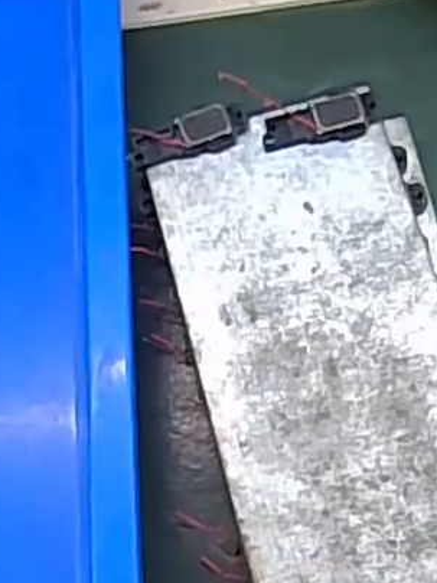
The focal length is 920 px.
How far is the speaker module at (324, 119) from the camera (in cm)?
30.2
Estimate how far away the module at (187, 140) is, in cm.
30.1
